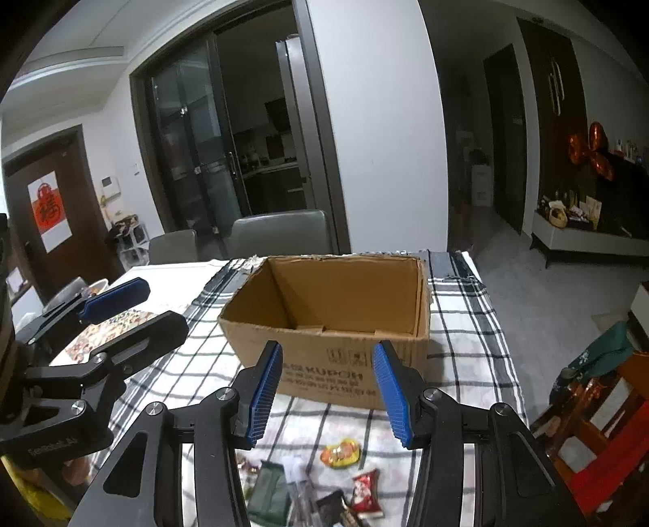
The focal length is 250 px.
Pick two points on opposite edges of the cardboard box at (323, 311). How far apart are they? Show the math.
True span ≈ 20.4 cm
Endpoints: (320, 402), (326, 255)
Apparent span = √((326 − 320)² + (402 − 255)²) = 147 px
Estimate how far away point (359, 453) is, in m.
0.25
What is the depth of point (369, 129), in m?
1.11
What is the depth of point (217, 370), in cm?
39.3
